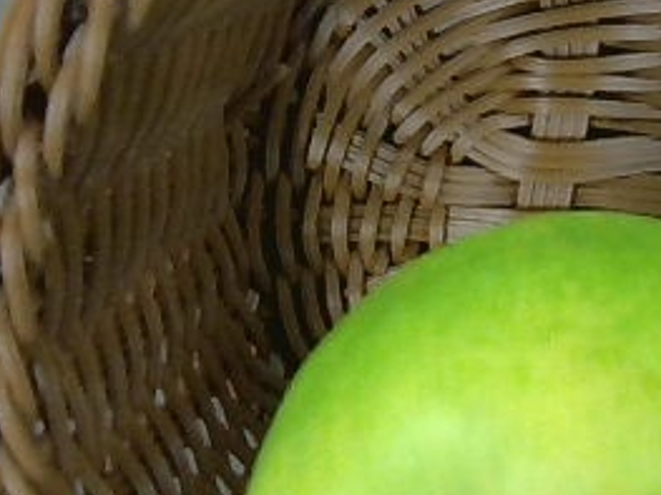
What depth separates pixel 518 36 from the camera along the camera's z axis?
21.9cm

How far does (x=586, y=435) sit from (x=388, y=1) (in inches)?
4.92

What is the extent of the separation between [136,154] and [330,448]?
8.4 centimetres

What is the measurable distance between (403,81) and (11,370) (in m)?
0.088

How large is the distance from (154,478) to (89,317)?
37 mm

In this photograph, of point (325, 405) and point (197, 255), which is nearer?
point (325, 405)

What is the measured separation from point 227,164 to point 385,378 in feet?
0.362

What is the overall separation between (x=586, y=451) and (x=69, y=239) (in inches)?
3.95

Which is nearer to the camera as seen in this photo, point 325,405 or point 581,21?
point 325,405

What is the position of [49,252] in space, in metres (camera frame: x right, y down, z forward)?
(-0.041, 0.000, 0.180)

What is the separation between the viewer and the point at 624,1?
213 millimetres

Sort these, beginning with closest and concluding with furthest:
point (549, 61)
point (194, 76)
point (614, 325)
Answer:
point (614, 325)
point (194, 76)
point (549, 61)

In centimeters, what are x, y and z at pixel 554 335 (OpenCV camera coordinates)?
(2.3, 0.9, 11.9)

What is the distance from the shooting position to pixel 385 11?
0.714 feet

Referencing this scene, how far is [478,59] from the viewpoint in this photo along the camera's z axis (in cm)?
22.1

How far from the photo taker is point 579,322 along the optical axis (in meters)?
0.119

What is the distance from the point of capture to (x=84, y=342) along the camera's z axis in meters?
0.198

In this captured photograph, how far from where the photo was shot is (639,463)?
0.111m

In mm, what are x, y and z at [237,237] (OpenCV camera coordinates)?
(-18, -2, 236)

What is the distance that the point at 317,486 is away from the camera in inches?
4.86

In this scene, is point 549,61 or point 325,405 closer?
point 325,405

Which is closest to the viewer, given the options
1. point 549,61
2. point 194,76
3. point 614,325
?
point 614,325

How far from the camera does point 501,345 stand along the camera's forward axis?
0.120m
